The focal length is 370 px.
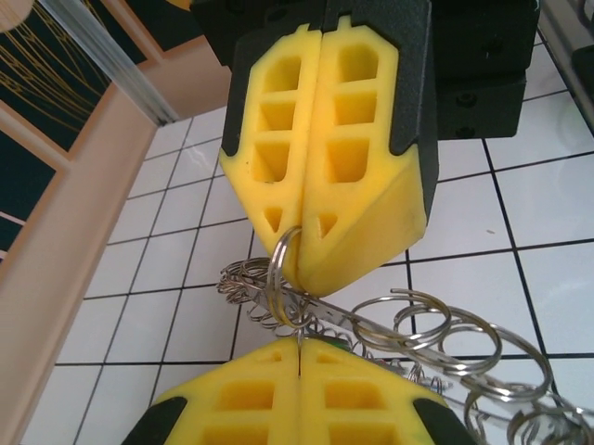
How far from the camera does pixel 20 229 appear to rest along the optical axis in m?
0.549

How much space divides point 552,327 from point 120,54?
0.831 meters

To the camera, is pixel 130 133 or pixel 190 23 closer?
pixel 190 23

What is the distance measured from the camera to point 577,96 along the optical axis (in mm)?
411

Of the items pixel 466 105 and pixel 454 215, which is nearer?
pixel 466 105

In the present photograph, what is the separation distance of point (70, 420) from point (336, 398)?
1.713ft

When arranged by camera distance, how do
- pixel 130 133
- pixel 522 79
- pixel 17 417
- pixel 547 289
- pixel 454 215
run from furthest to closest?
1. pixel 130 133
2. pixel 17 417
3. pixel 454 215
4. pixel 547 289
5. pixel 522 79

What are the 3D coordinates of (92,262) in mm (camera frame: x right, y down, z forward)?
(-345, 65, 621)

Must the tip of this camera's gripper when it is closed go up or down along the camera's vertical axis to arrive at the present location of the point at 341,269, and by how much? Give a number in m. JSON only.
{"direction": "up", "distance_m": 0.023}

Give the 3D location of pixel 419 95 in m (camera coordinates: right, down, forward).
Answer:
(0.027, -0.028, 0.080)

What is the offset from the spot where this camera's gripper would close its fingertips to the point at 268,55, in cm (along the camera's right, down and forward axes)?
(-0.9, -8.0, 0.5)

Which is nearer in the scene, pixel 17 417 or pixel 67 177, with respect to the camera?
pixel 17 417

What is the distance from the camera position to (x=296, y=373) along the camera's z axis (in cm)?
7.3

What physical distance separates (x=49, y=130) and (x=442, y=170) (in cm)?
62.4

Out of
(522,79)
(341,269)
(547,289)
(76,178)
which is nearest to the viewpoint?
(341,269)

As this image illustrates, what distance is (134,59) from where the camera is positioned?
29.69 inches

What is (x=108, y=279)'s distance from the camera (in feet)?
1.890

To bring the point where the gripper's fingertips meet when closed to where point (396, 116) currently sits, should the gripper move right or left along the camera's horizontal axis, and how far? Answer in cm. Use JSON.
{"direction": "right", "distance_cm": 2.1}

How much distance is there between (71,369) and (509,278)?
552mm

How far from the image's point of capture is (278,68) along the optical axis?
9.9cm

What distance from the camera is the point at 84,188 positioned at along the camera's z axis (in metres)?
0.659

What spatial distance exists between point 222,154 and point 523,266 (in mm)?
337

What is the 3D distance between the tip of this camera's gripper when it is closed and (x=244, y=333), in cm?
34.4

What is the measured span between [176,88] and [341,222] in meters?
0.824

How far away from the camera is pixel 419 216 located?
0.094 metres

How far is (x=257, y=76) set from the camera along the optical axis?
0.099 m

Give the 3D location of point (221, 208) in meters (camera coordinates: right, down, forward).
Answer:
(-0.112, -0.025, 0.559)
